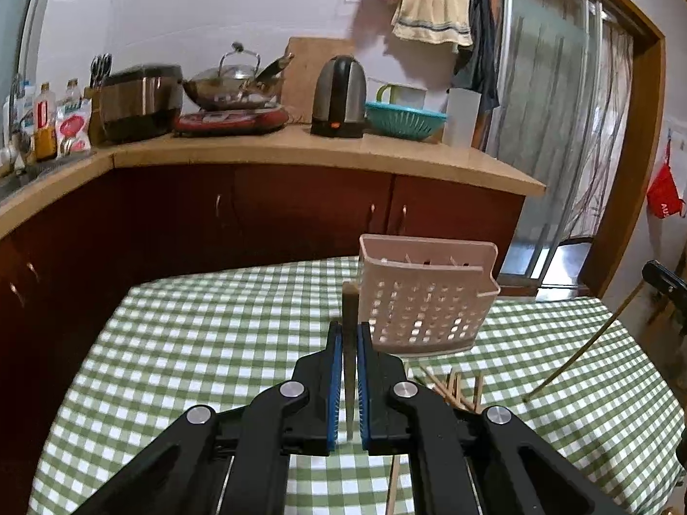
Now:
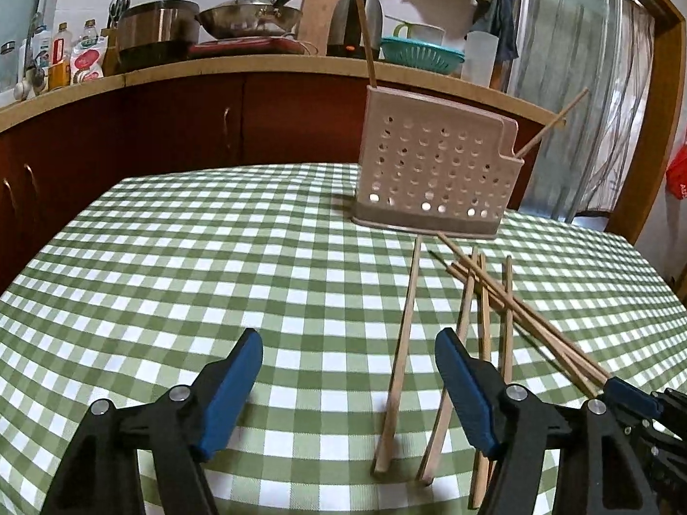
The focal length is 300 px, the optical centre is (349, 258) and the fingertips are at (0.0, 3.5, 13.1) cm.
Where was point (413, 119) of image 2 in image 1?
[402, 281]
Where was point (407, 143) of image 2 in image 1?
[398, 300]
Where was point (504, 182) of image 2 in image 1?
[480, 310]
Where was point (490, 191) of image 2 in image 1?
[468, 319]
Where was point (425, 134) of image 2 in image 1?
[413, 292]
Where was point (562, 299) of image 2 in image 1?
[524, 402]
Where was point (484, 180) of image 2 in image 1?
[462, 314]
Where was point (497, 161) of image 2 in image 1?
[475, 299]
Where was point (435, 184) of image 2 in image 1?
[420, 324]
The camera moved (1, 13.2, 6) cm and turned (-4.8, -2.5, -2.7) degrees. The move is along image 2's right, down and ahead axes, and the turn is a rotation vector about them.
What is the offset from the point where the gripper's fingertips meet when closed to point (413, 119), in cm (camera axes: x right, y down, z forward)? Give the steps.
Same point in image 1: (402, 281)
Lens distortion: too large to triangulate
Depth ≈ 25.5 cm
Right of the camera ≈ 6.0 cm
Down from the camera ≈ -13.0 cm
Offset = (right, down, depth) - fingertips = (6.0, -13.0, 25.5) - (0.0, 3.5, 13.1) = (6.0, -16.5, 12.4) cm
Between the fingers? no
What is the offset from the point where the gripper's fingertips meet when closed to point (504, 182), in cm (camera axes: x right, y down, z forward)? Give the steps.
Same point in image 1: (480, 310)
Lens distortion: too large to triangulate
Depth ≈ 29.7 cm
Right of the camera ≈ 17.4 cm
Down from the camera ≈ -8.5 cm
Offset = (right, down, depth) - fingertips = (17.4, -8.5, 29.7) - (0.0, 3.5, 13.1) = (17.4, -12.0, 16.6) cm
Between the fingers? no
